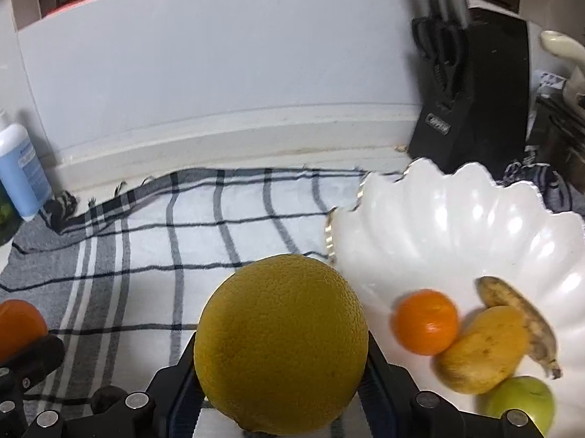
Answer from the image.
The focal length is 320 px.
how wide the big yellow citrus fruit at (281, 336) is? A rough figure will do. Looks like 5 cm.
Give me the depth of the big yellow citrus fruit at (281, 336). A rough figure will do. 8 cm or so.
